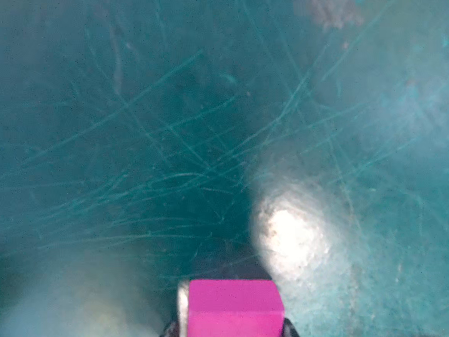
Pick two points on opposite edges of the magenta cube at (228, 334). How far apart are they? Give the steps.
True span ≈ 3.0 cm
Endpoints: (187, 334), (279, 336)
Span in pixels = sqrt((279 - 187)^2 + (336 - 334)^2) = 92 px
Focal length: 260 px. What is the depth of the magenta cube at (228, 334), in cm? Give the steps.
Distance from the camera = focal length * true span / span in pixels = 260 * 3.0 / 92 = 8.5 cm
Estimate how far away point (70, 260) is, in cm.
8.1
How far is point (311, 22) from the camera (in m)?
0.07
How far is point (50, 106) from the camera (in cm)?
6.7
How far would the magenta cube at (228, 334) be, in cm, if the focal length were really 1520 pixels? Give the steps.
Distance from the camera = focal length * true span / span in pixels = 1520 * 3.0 / 92 = 49.6 cm
